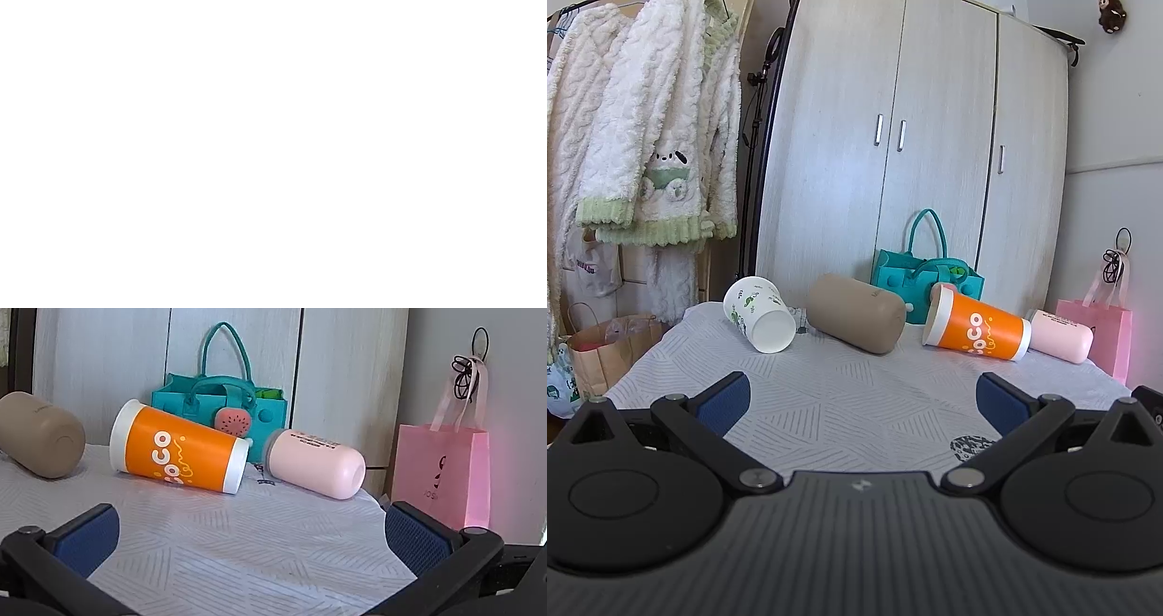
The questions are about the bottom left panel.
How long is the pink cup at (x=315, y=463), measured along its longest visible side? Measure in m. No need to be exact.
0.12 meters
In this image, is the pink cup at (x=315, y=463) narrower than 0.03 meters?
no
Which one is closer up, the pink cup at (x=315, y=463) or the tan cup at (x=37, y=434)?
the tan cup
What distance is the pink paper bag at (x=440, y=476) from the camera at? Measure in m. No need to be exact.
0.87 meters
